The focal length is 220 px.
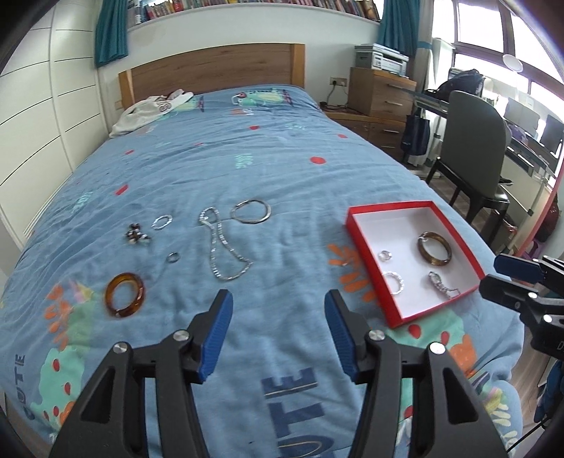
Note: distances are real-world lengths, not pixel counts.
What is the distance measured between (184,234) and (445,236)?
1.602ft

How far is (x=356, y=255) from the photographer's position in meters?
0.318

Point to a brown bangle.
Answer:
[434,248]

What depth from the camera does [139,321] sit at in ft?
0.784

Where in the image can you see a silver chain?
(222, 247)

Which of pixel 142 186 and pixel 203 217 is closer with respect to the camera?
pixel 203 217

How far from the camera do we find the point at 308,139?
0.701 m

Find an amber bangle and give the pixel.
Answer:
(124, 294)

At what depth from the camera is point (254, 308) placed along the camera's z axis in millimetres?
262

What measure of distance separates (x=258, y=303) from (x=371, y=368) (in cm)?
21.6

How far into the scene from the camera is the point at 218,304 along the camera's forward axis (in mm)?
102

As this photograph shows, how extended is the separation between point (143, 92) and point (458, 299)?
215.1cm

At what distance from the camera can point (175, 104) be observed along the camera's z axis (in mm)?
1098

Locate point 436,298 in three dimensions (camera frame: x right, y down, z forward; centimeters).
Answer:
(24.4, 9.5, 26.0)

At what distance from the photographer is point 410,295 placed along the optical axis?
270 millimetres

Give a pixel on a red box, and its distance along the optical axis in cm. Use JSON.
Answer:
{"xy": [366, 243], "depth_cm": 29.6}

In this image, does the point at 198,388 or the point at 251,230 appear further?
the point at 251,230

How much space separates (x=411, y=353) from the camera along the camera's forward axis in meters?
0.066

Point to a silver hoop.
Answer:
(251,211)

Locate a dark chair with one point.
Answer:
[472,141]

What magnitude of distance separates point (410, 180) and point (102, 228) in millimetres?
779

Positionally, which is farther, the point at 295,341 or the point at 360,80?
the point at 360,80

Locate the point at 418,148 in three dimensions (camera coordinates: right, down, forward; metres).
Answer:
(1.159, -0.742, 1.416)
